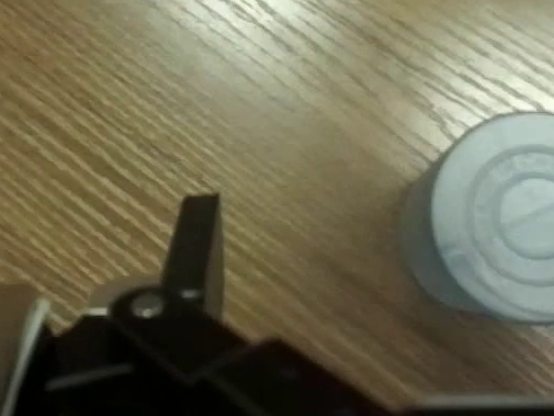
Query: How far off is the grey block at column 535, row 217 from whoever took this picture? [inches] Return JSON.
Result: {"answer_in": 6.6}
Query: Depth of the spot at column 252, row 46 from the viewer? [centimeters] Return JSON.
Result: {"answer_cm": 24.8}
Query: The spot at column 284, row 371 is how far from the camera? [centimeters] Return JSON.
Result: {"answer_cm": 9.5}
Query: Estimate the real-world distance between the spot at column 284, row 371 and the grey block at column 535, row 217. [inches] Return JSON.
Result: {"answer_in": 3.6}
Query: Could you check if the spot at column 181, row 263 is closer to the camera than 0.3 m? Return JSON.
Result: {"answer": true}
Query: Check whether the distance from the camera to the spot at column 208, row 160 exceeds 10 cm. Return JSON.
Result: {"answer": true}
